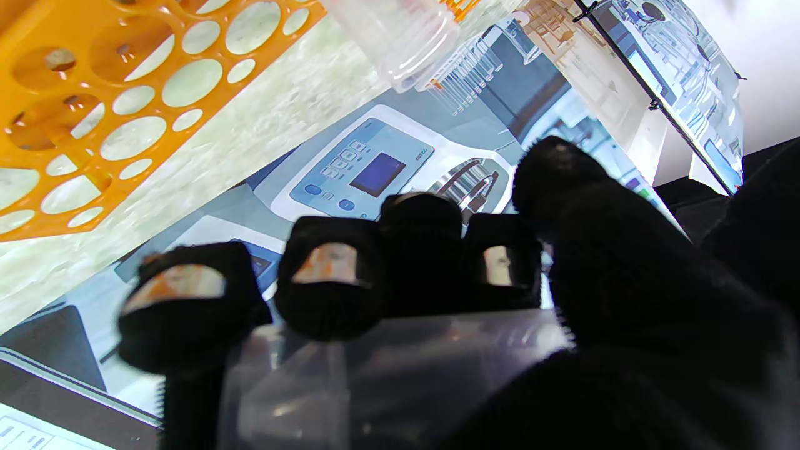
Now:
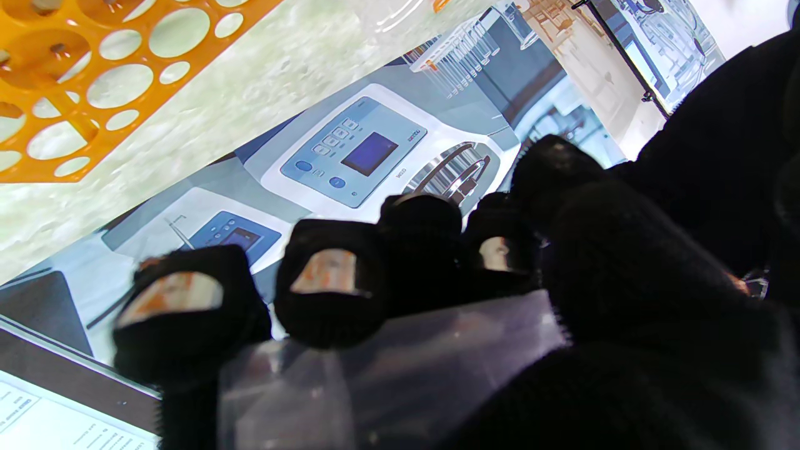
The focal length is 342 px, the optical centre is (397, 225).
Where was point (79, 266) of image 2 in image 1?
[92, 299]
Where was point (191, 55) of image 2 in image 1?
[204, 102]
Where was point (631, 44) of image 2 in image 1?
[634, 53]
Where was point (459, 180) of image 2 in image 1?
[468, 197]
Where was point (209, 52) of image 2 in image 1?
[221, 97]
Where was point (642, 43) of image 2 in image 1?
[645, 52]
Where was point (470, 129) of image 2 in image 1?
[477, 145]
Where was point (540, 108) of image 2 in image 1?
[546, 121]
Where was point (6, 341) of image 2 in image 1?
[20, 379]
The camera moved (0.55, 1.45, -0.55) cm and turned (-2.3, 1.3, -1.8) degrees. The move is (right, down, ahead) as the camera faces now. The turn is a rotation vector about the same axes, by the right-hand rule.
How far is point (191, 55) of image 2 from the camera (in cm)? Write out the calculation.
Match in image 1: (204, 102)
Lens distortion: small
Corrected for the turn = (204, 102) rotated by (2.3, -1.3, 1.8) degrees = (195, 78)
Parallax in y = 78 − 55 = 23 px
Pixels from centre = 78 − 225 = -147 px
Depth = (focal length × move down − pixels from centre × move ahead) ÷ parallax = (342 × 1.45 − (-147) × (-0.55)) ÷ 23 = (495.9 − 80.85) ÷ 23 = 415.05 ÷ 23 = 18.0 cm
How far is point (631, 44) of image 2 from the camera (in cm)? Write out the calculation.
Match in image 1: (634, 53)
Lens distortion: small
Corrected for the turn = (634, 53) rotated by (2.3, -1.3, 1.8) degrees = (633, 46)
Parallax in x = 633 − 631 = 2 px, too small to triangulate
Depth ≈ 142.2 cm
